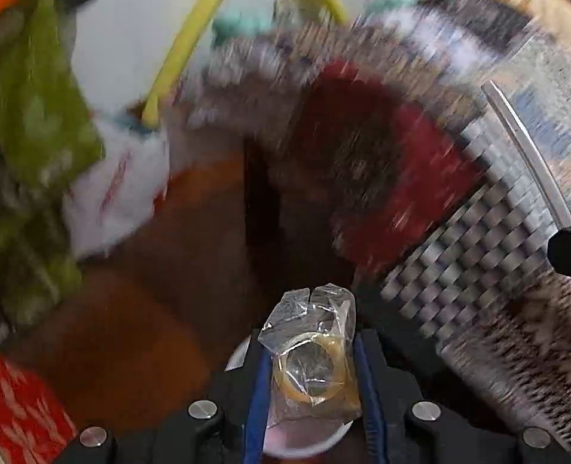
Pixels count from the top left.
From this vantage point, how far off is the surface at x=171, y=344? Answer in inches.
26.5 in
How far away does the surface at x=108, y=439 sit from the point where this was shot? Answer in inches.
2.6 in
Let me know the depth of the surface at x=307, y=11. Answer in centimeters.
116.0 cm
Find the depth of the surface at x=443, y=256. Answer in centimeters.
33.7 cm
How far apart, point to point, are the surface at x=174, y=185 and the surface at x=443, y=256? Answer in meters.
0.732 m
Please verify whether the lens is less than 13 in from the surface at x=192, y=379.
no
